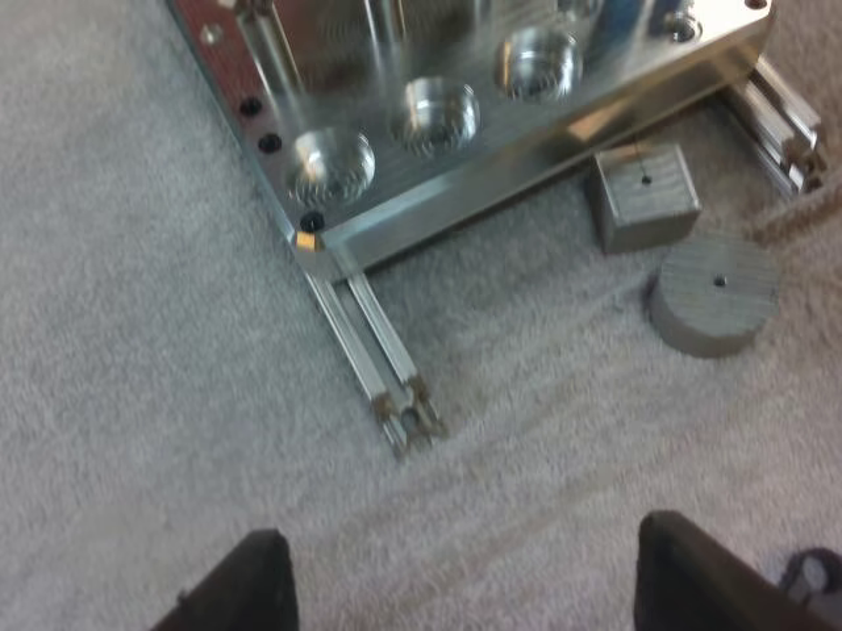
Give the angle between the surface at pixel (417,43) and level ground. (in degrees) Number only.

1

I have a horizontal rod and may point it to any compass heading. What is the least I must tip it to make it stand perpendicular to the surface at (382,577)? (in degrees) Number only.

90

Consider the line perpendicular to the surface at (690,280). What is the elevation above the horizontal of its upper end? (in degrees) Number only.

89

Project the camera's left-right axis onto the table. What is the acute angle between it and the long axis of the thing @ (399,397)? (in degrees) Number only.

63

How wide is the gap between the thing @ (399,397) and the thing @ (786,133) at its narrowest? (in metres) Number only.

0.197

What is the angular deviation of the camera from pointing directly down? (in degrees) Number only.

24

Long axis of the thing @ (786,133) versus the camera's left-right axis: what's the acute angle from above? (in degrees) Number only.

61

